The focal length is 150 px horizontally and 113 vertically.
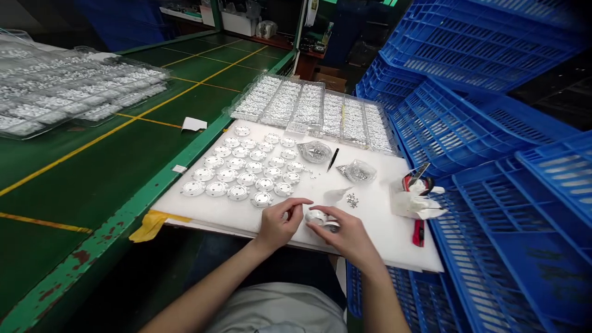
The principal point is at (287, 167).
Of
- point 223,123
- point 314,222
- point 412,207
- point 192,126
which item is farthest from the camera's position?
point 223,123

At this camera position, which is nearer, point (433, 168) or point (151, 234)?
point (151, 234)

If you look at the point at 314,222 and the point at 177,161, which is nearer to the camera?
the point at 314,222

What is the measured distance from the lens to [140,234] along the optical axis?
277 mm

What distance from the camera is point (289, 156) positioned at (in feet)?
1.289

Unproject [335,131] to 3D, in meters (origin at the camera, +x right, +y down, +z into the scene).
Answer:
(0.181, -0.182, 0.553)

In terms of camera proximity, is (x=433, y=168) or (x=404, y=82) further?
(x=404, y=82)

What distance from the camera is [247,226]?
0.283 metres

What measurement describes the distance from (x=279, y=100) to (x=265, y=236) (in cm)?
65.1

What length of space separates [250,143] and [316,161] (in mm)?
187

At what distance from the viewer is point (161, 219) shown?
0.912 feet

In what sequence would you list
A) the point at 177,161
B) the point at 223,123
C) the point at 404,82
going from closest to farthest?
the point at 177,161 < the point at 223,123 < the point at 404,82

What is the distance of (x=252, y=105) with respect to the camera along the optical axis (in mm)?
546

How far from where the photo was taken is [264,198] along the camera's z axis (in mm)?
300

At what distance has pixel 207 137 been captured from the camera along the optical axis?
426mm

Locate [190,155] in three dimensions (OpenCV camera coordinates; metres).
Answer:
(-0.245, -0.039, 0.373)

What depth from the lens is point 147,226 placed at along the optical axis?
27.5 cm

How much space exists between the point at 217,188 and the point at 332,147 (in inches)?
14.21

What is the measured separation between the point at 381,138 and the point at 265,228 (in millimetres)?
612

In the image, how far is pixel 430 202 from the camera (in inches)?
13.04

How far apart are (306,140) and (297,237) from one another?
0.356 meters

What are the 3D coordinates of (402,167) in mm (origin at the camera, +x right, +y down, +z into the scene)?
(372, 0, 473)

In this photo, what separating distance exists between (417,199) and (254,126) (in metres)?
0.499
